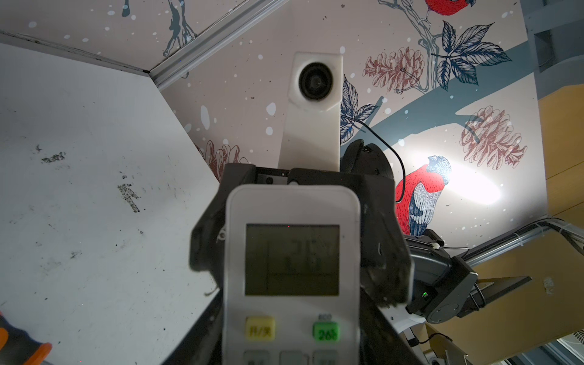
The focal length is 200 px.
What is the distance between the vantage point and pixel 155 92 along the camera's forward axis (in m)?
0.52

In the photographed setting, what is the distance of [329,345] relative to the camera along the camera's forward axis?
0.230 feet

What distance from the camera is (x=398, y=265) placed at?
7.2cm

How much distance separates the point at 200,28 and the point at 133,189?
42.3 cm

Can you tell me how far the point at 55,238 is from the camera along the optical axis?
21.2 cm

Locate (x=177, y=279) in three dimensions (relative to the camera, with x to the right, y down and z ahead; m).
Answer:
(-0.179, 0.149, 0.324)

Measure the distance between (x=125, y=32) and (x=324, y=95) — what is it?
0.49m

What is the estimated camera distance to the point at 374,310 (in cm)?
6.7

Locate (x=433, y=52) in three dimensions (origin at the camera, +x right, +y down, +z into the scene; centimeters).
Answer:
(40.1, -32.9, 57.3)

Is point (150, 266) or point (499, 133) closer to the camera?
point (150, 266)

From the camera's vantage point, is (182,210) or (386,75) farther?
(386,75)

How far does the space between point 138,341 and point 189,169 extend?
33.1 centimetres

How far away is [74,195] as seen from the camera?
0.808 ft

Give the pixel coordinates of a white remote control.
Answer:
(293,208)

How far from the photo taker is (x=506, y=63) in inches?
22.68

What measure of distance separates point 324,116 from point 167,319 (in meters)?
0.32

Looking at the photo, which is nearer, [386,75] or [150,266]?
[150,266]

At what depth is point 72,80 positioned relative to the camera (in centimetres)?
31.4
